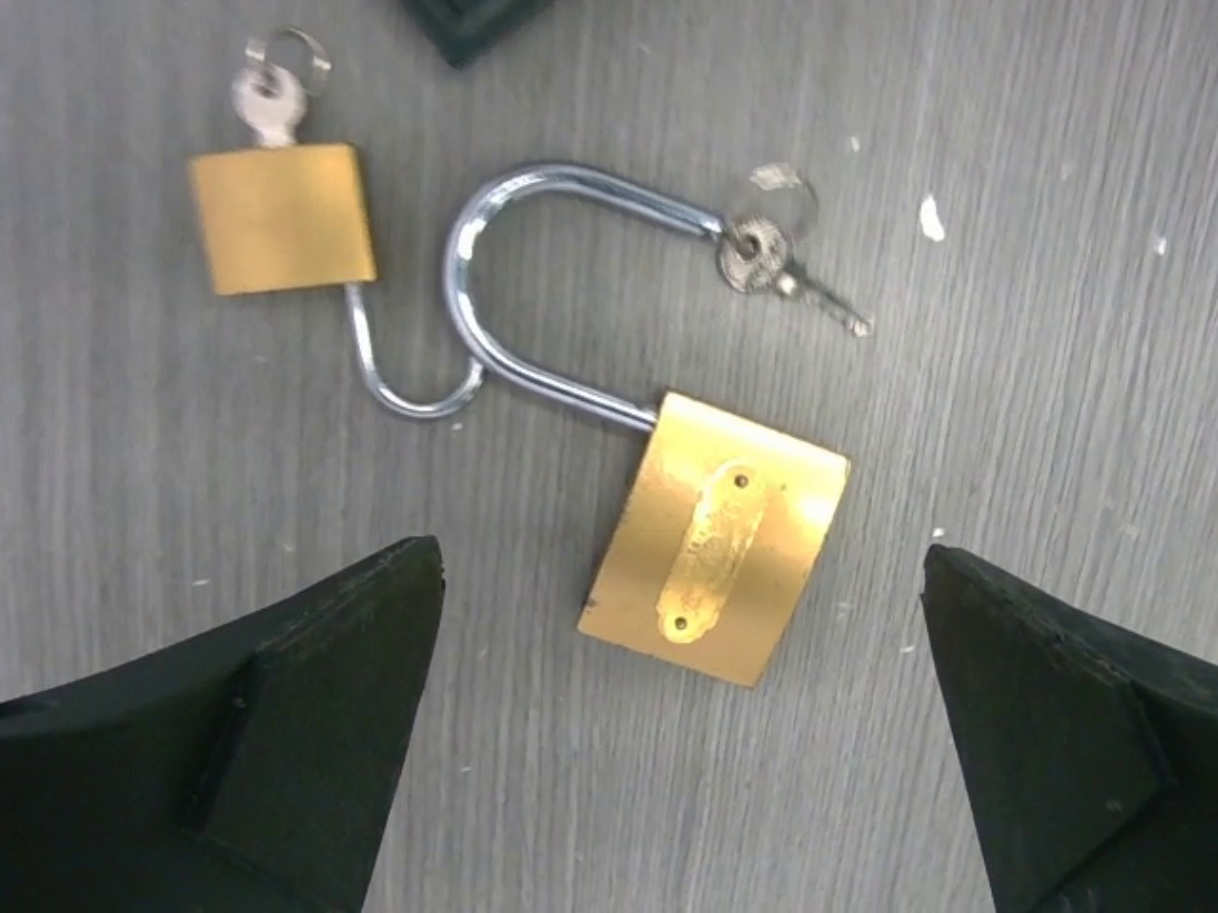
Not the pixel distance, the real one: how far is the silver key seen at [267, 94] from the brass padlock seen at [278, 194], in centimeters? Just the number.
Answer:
2.5
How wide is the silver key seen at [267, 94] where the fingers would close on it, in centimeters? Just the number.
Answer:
1.6
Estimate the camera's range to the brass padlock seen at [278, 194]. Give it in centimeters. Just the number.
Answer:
18.3
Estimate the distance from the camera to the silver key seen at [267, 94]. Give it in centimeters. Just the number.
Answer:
18.7
